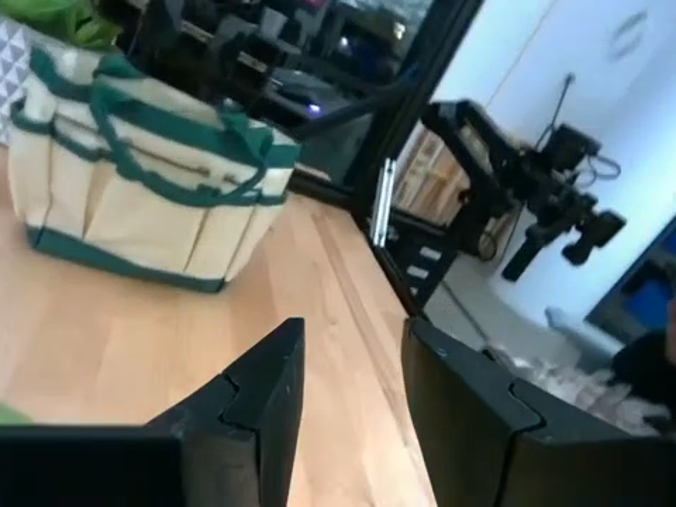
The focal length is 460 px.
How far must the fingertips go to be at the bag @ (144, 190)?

That's about 269 mm.

